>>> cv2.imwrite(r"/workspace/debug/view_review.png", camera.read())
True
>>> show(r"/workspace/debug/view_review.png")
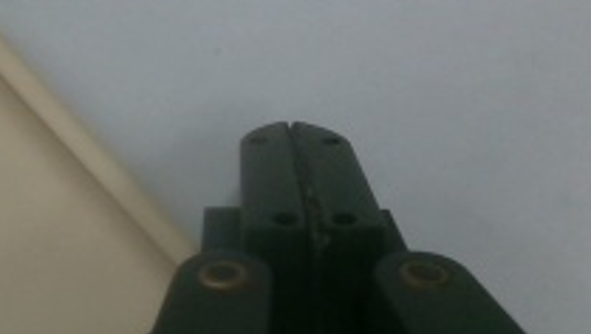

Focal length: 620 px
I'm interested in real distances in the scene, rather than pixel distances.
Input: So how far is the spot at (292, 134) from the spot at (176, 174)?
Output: ~0.8 in
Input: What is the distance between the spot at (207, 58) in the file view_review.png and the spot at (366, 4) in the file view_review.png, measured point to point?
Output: 1.5 in
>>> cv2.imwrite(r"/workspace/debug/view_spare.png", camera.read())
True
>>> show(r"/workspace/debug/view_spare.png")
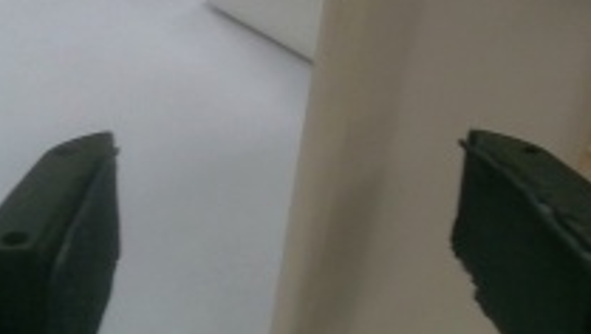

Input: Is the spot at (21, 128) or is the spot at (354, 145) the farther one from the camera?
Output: My answer is the spot at (21, 128).
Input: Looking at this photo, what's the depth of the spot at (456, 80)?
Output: About 5.3 in from the camera.
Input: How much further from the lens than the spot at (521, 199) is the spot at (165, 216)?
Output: Depth difference is 5.9 in.
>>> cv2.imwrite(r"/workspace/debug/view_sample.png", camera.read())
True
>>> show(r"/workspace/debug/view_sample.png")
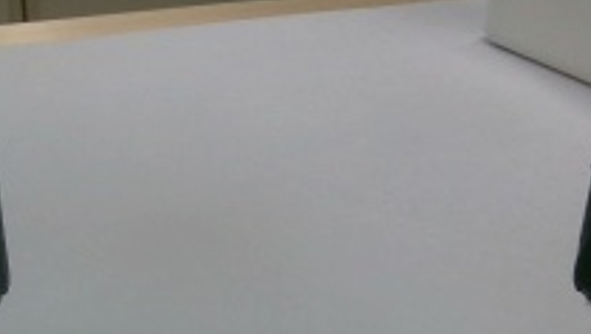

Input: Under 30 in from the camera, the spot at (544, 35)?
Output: Yes.
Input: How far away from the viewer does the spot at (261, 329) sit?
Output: It's 8.6 in away.
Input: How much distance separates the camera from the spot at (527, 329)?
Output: Depth: 9.5 in.
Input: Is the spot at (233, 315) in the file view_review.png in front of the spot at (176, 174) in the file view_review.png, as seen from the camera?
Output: Yes.
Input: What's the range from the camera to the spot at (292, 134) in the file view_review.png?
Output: It's about 3.7 in away.
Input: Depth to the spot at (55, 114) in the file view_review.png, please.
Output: 3.5 in.
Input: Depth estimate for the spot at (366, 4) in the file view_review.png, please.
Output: The spot at (366, 4) in the file view_review.png sits about 5.1 in away.
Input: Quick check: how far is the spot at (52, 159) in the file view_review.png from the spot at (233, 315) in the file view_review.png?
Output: Roughly 1.7 in.
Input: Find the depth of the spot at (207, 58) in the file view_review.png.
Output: I'd say 4.5 in.
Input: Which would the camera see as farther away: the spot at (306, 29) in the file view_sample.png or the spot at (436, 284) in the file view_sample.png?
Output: Looks like the spot at (306, 29) in the file view_sample.png.
